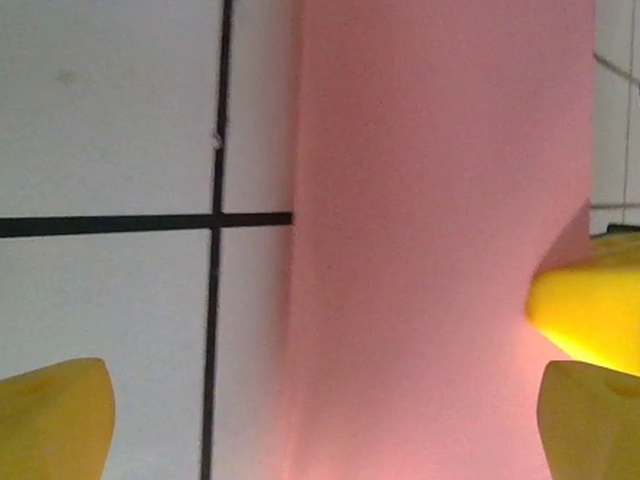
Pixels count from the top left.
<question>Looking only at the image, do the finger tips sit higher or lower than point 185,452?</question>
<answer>higher</answer>
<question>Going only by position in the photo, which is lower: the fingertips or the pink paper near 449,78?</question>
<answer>the fingertips</answer>
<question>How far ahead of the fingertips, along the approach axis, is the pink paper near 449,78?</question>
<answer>8.5 cm</answer>
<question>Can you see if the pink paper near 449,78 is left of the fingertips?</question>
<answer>no</answer>
